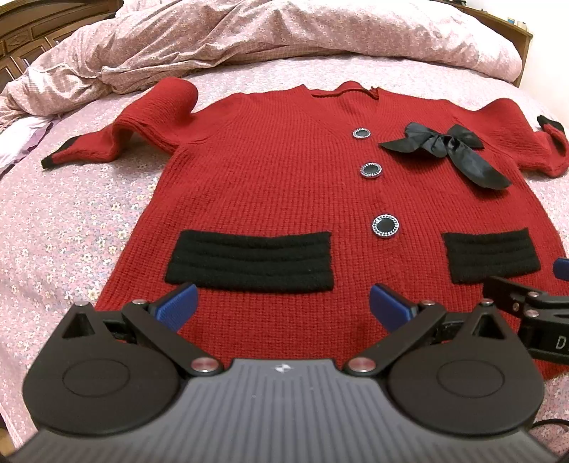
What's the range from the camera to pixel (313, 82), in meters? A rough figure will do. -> About 0.47 meters from the camera.
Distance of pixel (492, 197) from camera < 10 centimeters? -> No
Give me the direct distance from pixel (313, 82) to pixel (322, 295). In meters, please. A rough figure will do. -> They're about 0.44 meters apart.
